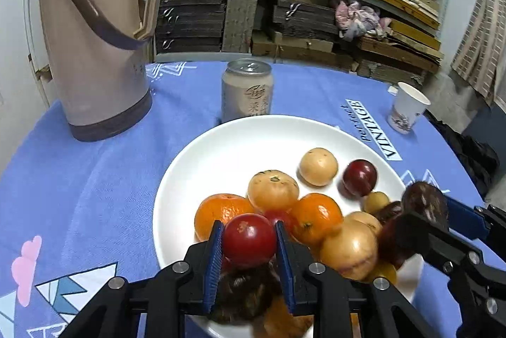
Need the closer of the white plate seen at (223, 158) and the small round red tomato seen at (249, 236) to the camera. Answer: The small round red tomato
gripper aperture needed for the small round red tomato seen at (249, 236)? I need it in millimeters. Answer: 27 millimeters
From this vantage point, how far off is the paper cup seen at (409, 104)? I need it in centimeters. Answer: 29.8 centimeters
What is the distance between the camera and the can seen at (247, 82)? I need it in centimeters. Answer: 22.7 centimeters
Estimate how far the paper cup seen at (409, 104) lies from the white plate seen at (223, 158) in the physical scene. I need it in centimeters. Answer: 34.1 centimeters
